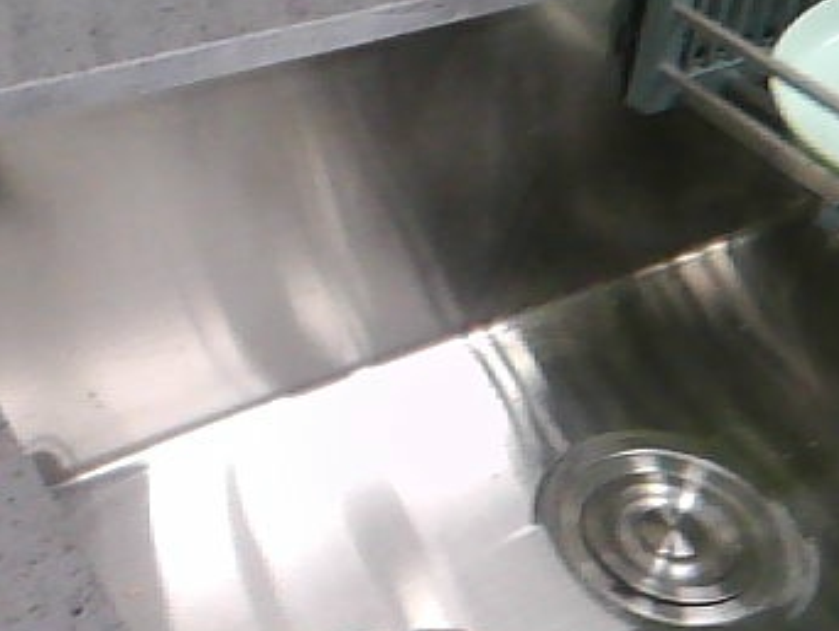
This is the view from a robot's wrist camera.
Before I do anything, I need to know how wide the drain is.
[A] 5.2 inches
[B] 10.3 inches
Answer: A
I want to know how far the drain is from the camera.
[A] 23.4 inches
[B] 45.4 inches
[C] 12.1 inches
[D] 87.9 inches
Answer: A
